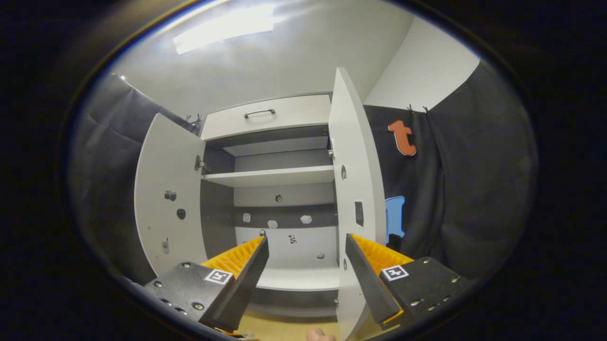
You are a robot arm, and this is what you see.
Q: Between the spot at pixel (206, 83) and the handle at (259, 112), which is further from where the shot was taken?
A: The spot at pixel (206, 83)
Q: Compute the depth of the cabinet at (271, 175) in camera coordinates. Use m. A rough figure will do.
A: 0.48 m
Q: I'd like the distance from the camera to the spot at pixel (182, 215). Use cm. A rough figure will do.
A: 34 cm
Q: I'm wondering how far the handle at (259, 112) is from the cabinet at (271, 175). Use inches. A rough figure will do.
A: 10 in
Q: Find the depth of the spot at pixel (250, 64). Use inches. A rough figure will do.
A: 46 in
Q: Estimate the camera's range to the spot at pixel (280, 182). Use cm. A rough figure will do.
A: 64 cm
